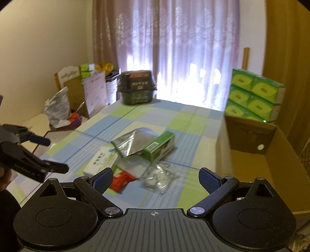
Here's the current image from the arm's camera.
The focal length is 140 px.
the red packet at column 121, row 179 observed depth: 34.0 cm.
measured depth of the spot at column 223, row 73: 128.5 cm.
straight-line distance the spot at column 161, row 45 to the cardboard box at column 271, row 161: 147.0 cm.
